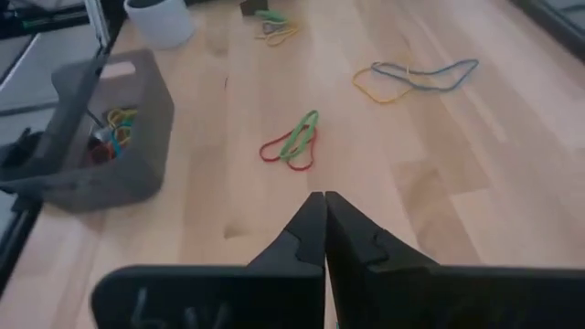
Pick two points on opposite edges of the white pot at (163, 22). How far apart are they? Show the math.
True size ≈ 9.7 cm
Edges: (135, 24), (193, 24)
Size in the image = 193 − 135 = 58 px
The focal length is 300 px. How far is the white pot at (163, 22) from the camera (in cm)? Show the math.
Depth = focal length × true size ÷ size in the image = 300 × 9.7 ÷ 58 = 50.2 cm
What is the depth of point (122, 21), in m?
0.625
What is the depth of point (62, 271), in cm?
30.3
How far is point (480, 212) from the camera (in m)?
0.283
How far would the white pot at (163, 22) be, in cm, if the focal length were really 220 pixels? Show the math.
Depth = focal length × true size ÷ size in the image = 220 × 9.7 ÷ 58 = 36.8 cm
